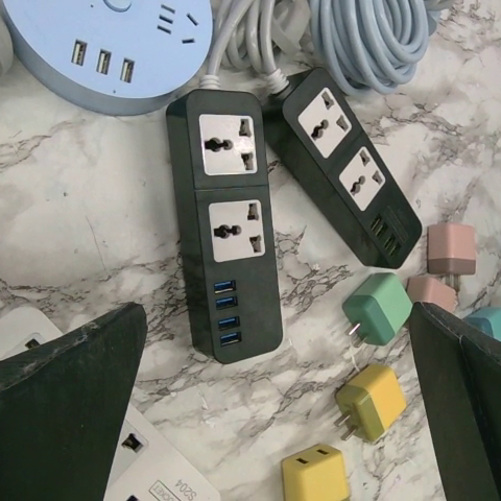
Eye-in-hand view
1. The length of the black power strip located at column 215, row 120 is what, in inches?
About 6.2 in.
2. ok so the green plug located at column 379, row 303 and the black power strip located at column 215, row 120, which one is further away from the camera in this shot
The green plug.
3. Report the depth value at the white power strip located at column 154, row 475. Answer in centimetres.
About 23.9 cm.
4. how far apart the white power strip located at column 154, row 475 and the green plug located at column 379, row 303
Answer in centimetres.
About 19.1 cm.
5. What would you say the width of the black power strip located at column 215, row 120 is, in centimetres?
About 5.5 cm.
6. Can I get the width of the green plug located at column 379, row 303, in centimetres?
About 5.1 cm.
